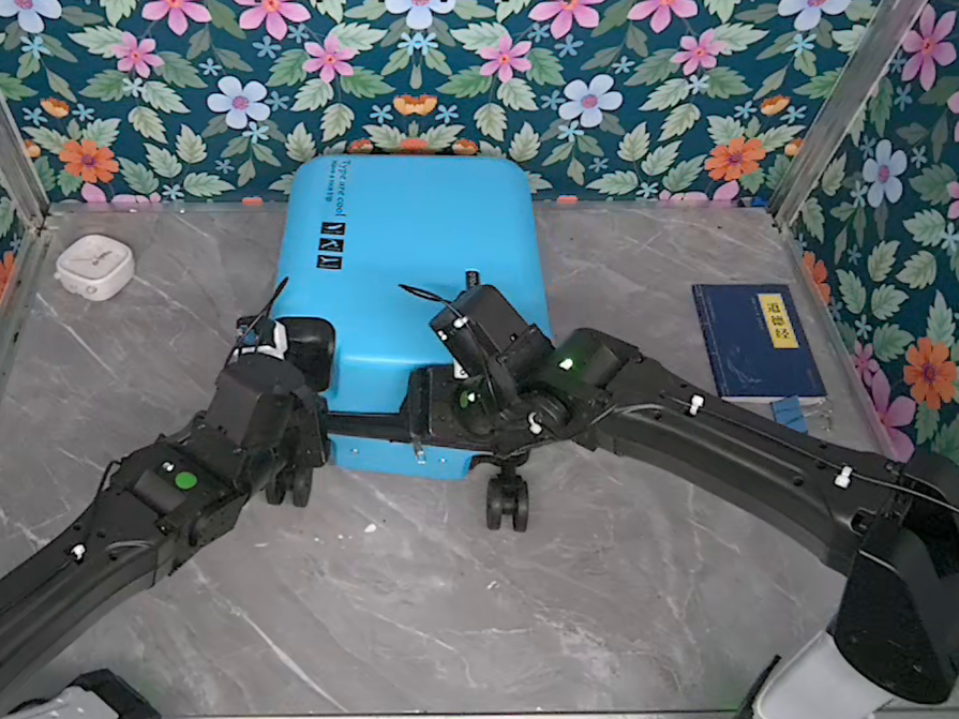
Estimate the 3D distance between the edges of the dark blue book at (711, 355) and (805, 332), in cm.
13.5
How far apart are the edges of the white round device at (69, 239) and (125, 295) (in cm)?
12.7
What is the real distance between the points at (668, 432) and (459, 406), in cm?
22.7
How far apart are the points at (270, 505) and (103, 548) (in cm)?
39.7
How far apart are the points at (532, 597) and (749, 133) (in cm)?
74.1
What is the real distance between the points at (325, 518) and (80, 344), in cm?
42.1
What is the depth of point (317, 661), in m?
0.818
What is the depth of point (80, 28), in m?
1.015
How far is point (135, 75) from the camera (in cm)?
107.6
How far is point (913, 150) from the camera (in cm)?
98.3
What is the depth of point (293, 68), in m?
1.070
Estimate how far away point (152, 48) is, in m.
1.040
